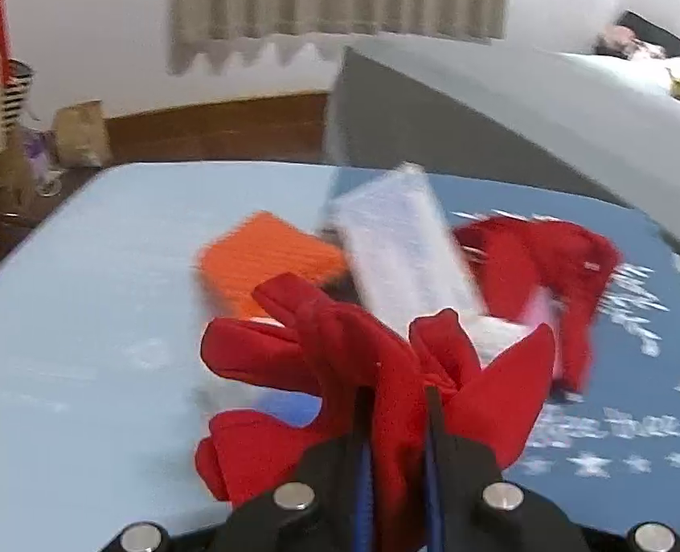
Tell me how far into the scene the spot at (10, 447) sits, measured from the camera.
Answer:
21.3 cm
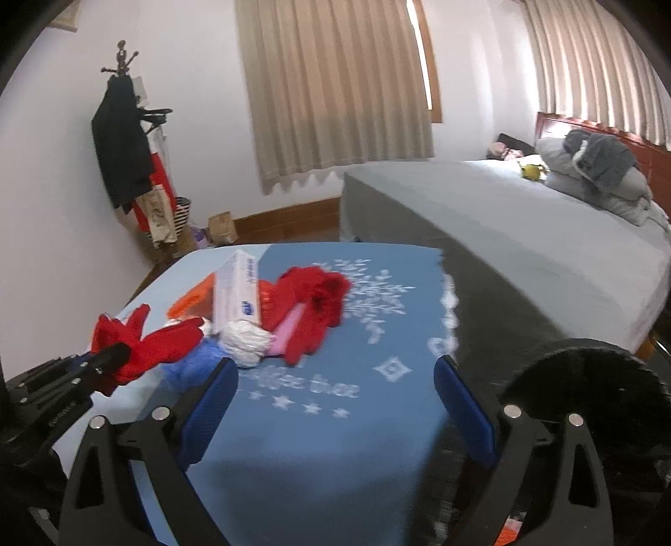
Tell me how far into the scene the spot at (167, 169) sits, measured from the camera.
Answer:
165.6 cm
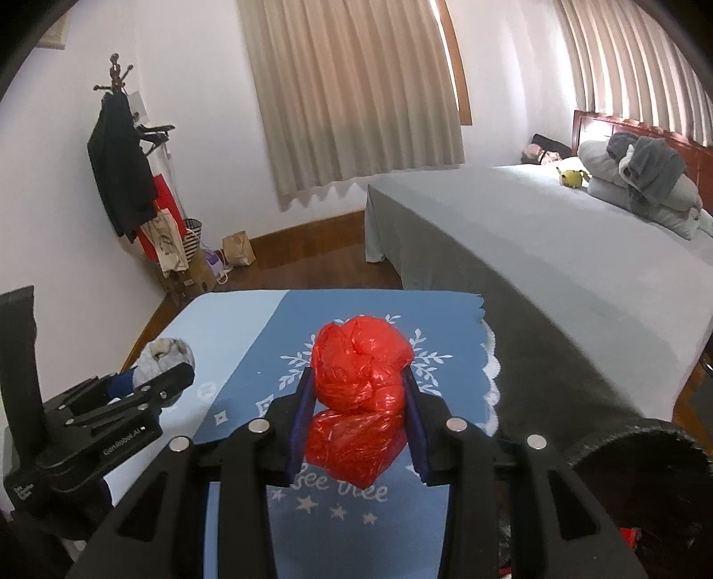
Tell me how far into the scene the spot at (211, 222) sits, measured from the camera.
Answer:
188.6 cm
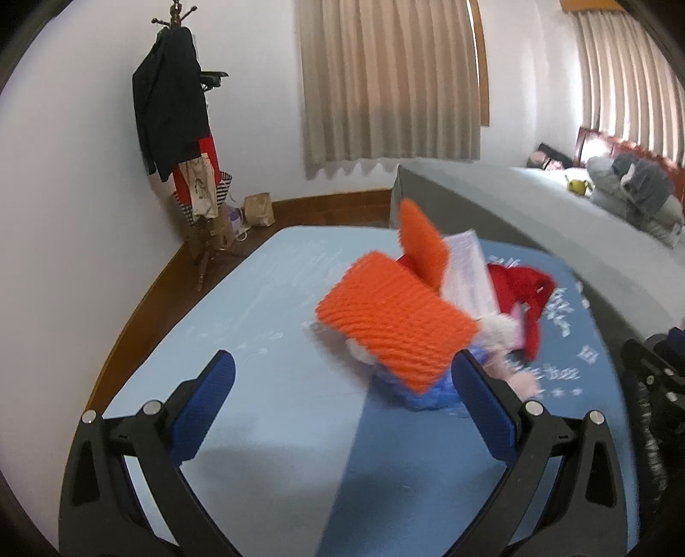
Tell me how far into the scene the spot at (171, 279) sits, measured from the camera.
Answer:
127.5 cm
